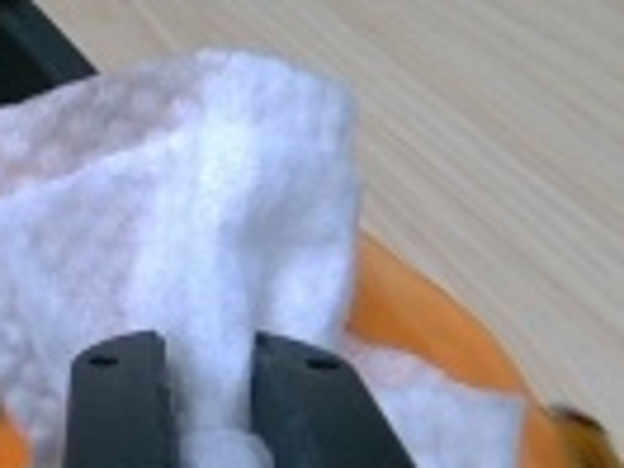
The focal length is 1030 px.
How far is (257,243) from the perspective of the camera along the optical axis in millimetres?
120

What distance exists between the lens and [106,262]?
0.380 ft

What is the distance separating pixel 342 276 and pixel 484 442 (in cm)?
2.8

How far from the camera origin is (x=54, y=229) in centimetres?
11.7

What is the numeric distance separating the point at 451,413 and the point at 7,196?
56 millimetres

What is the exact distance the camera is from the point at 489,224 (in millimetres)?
294

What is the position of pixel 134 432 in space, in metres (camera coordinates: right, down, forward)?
(-0.014, 0.016, 0.080)

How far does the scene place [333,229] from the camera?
12.8cm

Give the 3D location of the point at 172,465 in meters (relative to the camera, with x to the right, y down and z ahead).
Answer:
(-0.011, 0.018, 0.080)

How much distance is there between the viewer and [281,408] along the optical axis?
0.090m

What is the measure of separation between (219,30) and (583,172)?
0.123m

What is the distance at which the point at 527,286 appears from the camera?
27.8 cm

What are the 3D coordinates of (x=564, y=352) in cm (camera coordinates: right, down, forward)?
(5.9, 2.9, 26.2)

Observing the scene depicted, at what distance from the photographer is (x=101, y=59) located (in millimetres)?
333

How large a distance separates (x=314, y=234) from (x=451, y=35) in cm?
24.5

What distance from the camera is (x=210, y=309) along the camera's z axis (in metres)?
0.108
